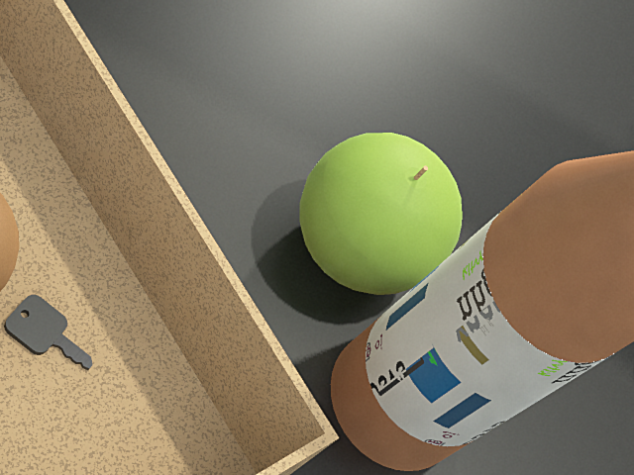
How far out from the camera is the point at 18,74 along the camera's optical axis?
656mm

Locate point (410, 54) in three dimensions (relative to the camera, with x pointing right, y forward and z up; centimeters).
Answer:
(5.6, 78.8, 11.0)

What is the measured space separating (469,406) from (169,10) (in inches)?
11.34

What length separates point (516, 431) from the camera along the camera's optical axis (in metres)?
0.70

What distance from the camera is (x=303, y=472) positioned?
0.63 m

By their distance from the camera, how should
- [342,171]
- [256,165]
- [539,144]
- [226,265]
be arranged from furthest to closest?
1. [539,144]
2. [256,165]
3. [342,171]
4. [226,265]

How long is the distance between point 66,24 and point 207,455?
0.689 ft

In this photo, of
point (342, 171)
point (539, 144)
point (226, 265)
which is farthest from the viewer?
point (539, 144)

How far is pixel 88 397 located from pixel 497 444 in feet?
0.72

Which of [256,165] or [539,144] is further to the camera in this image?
[539,144]

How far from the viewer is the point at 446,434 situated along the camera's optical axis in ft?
2.01

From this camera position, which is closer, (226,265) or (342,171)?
(226,265)

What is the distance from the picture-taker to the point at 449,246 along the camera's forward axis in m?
0.66

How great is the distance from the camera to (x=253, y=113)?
71.8 centimetres

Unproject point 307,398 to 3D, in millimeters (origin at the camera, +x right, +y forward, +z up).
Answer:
(-4, 565, -69)

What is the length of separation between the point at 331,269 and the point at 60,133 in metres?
0.15

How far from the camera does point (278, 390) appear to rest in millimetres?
577

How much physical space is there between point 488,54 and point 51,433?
1.249 feet

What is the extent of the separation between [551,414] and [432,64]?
0.22 m

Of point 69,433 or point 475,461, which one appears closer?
point 69,433

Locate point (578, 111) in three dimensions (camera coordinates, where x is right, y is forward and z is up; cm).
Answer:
(16.5, 82.7, 8.0)

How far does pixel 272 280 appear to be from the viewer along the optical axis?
675 millimetres

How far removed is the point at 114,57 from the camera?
2.283 feet
